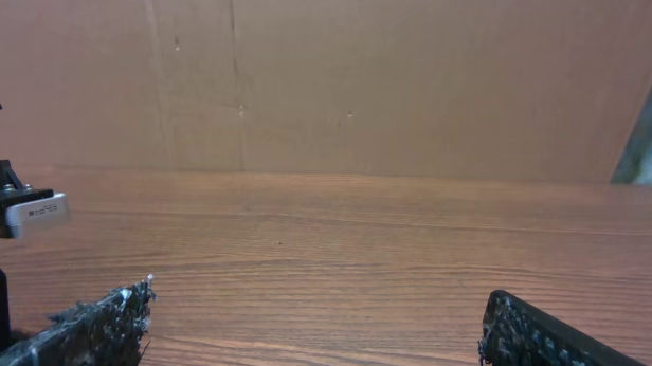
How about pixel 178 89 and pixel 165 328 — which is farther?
pixel 178 89

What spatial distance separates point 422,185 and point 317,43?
29.7 centimetres

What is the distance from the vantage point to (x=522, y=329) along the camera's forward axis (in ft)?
0.263

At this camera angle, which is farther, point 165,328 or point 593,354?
point 165,328

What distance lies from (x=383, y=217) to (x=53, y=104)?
0.630m

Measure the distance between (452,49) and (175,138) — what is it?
19.91 inches

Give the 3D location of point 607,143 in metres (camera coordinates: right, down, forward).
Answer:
(0.480, -0.068, 0.591)

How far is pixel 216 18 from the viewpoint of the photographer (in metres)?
0.547

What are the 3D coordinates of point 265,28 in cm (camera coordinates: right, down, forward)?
(-9.8, -25.0, 54.8)

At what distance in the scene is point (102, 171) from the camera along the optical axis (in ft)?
2.114

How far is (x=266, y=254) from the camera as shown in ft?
1.379

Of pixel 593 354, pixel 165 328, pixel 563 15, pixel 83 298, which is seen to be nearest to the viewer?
pixel 593 354

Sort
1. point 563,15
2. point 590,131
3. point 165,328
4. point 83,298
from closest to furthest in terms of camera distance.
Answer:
point 165,328 → point 83,298 → point 563,15 → point 590,131

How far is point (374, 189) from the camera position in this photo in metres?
0.586

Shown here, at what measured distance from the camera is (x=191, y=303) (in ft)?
1.136

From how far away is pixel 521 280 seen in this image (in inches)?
15.06

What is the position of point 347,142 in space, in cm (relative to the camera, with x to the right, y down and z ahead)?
(3.9, -7.3, 61.8)

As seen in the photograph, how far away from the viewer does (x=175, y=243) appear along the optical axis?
1.441ft

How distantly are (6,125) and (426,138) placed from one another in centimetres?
78.8

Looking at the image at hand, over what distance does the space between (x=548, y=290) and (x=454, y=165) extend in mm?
293

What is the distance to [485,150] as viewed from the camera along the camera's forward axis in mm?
609

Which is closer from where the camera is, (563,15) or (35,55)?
(563,15)

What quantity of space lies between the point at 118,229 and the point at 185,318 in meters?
0.219
